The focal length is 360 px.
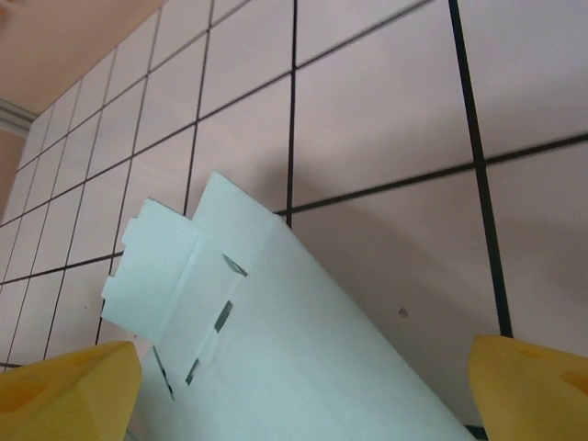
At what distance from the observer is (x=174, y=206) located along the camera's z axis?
28.3 centimetres

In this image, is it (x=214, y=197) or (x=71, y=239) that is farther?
(x=71, y=239)

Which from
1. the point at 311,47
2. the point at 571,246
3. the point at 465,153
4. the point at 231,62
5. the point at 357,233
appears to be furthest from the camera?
the point at 231,62

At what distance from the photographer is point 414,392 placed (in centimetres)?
13.1

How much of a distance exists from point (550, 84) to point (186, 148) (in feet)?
0.797

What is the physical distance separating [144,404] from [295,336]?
0.138 meters

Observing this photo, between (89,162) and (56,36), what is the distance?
0.238 metres

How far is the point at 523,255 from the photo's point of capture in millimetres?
131

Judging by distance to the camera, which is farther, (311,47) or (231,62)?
(231,62)

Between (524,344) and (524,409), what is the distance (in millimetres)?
17

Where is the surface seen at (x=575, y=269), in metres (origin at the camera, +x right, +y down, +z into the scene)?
(0.095, 0.015, 0.121)

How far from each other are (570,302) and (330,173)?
11.9 cm

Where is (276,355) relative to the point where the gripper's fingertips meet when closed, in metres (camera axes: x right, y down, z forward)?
(-0.010, 0.028, 0.080)

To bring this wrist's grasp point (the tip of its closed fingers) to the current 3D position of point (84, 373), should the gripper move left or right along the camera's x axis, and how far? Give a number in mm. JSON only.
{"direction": "left", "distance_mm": 45}

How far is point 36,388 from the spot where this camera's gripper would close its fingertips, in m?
0.057

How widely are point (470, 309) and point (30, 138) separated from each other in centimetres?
74.0

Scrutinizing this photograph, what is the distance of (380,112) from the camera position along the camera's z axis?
0.614 feet

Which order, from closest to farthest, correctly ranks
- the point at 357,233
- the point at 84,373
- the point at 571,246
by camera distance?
1. the point at 84,373
2. the point at 571,246
3. the point at 357,233

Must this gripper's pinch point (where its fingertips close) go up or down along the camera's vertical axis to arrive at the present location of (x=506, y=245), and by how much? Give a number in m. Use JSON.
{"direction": "up", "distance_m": 0.026}

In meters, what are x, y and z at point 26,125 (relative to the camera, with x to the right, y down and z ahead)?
(-0.514, -0.190, 0.690)

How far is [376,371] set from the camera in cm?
14.0

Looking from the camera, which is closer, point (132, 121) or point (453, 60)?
point (453, 60)

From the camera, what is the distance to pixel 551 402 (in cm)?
6.4

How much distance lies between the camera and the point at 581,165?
0.128 m

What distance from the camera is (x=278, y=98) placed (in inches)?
9.50

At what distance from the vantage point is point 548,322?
0.397ft

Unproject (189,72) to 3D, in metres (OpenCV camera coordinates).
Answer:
(-0.095, -0.139, 0.330)
